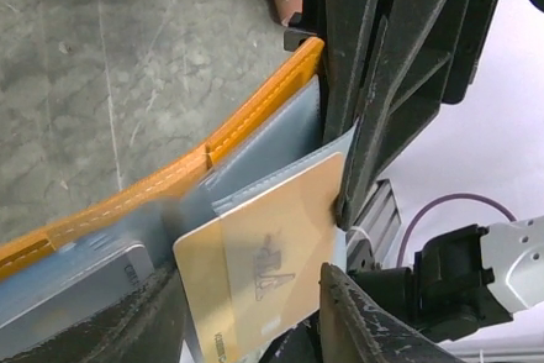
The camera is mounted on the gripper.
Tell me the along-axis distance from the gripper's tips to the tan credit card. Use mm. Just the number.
6
